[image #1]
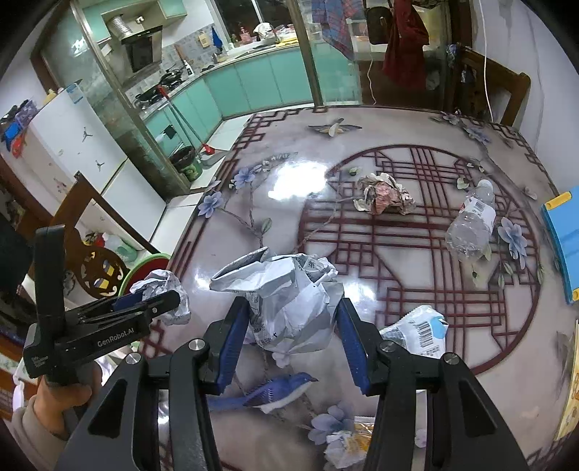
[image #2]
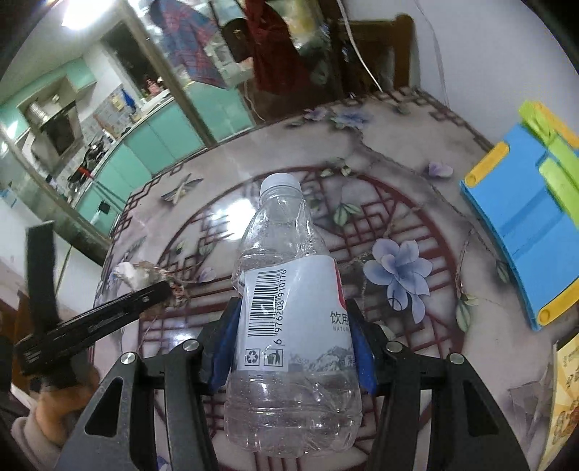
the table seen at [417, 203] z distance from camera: 243mm
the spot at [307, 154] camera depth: 359mm
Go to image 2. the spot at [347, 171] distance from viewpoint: 308mm
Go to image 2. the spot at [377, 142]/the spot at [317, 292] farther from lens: the spot at [377, 142]
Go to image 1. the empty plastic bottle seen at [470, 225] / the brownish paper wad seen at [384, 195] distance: 125mm
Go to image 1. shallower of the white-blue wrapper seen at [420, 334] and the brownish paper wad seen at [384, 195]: the white-blue wrapper
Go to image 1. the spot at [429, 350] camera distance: 184mm
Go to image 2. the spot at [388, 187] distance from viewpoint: 270mm
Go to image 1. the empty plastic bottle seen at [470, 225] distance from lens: 209mm
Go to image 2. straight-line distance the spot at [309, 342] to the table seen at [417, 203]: 235mm
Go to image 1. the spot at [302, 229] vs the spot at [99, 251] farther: the spot at [99, 251]
